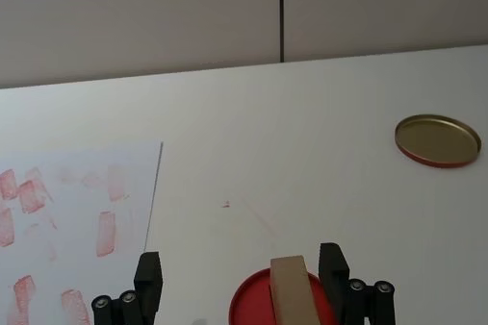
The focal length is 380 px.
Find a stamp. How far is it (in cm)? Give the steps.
Location: (295, 300)
Endpoints: (273, 305), (313, 298)
Size in pixels = √((313 - 273)² + (305 - 298)²) = 41 px
Physical size ≈ 2.0 cm
Distance = focal length × physical size / size in pixels = 380 × 2.0 / 41 = 18.5 cm
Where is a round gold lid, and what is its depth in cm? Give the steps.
Location: (438, 138)
Endpoints: (395, 141), (480, 141)
Size in pixels = 480 - 395 = 85 px
Physical size ≈ 7.0 cm
Distance = focal length × physical size / size in pixels = 380 × 7.0 / 85 = 31.3 cm
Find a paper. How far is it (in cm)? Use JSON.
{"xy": [58, 219], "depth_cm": 29.8}
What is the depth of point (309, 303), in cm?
18.3
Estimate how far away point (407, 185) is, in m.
0.29
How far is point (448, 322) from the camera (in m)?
0.22
